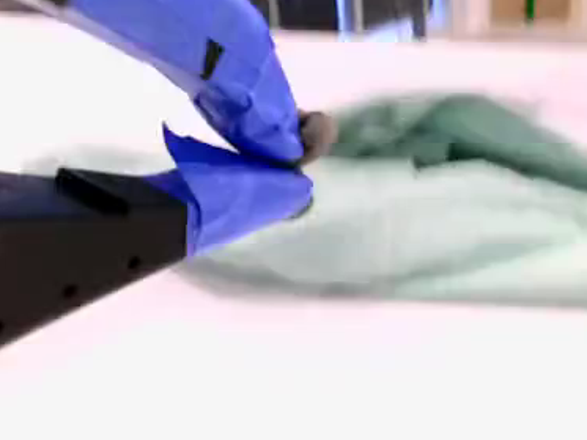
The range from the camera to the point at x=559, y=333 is 19 centimeters.
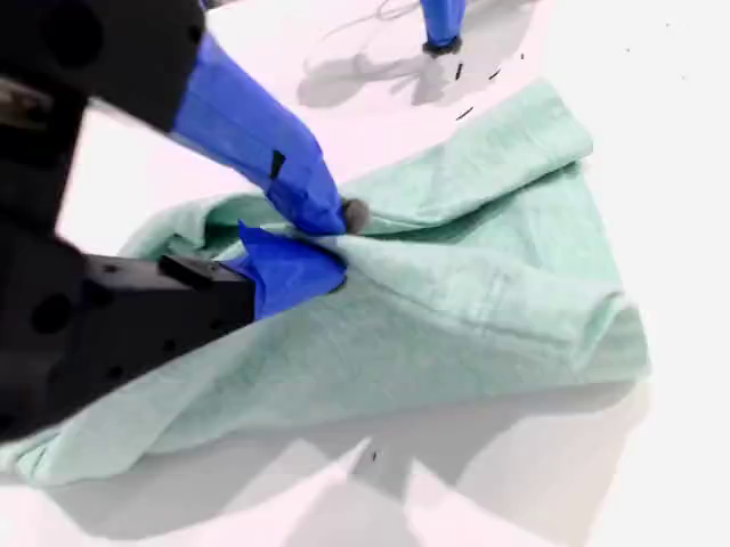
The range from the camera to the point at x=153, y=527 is 18 centimeters.
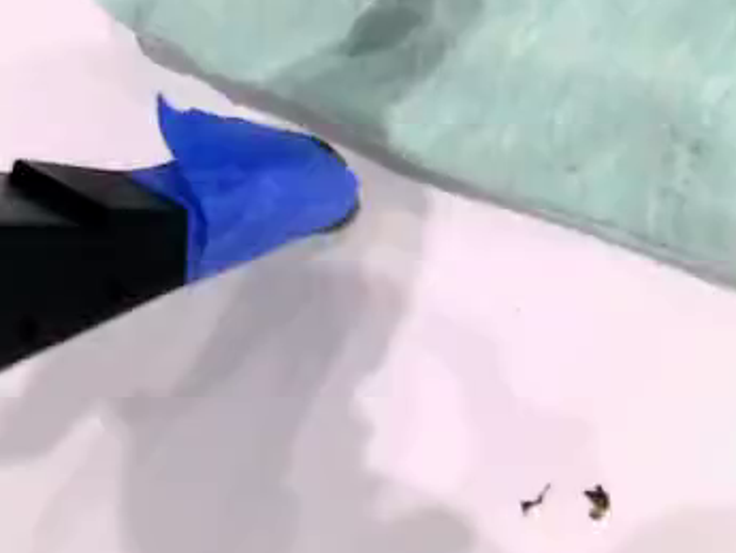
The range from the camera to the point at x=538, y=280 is 13 centimeters.
